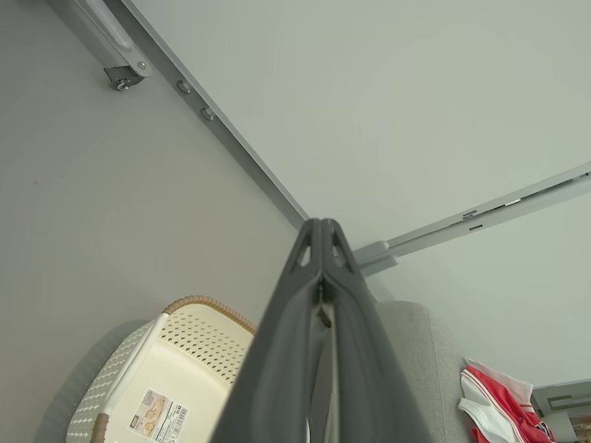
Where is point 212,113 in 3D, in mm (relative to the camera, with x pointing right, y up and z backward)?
(-223, 293, -817)

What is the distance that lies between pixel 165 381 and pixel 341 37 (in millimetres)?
717

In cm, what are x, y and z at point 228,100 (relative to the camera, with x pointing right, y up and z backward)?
(-16.3, 30.0, -74.4)

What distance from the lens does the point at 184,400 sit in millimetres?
509

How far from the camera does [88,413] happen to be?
1.099ft

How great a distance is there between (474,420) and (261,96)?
0.784 meters

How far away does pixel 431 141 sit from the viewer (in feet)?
2.291

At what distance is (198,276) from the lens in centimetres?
63.1

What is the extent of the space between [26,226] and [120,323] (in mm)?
196

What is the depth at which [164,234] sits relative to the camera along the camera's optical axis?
0.607 metres

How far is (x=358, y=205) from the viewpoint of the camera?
2.807 ft

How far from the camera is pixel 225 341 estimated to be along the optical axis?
510 millimetres

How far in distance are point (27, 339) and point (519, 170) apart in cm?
97.9

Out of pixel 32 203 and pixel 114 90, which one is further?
pixel 114 90

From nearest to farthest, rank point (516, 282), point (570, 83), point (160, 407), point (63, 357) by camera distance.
point (63, 357)
point (160, 407)
point (570, 83)
point (516, 282)

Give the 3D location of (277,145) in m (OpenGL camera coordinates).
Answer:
(-0.046, 0.201, -0.792)

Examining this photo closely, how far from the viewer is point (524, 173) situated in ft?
2.277

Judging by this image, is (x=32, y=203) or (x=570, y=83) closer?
(x=32, y=203)

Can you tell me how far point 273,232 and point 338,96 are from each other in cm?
41.0

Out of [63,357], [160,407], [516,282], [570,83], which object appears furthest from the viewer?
[516,282]

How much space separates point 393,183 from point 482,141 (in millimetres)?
228

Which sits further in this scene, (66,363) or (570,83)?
(570,83)

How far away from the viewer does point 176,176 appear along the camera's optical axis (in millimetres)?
684
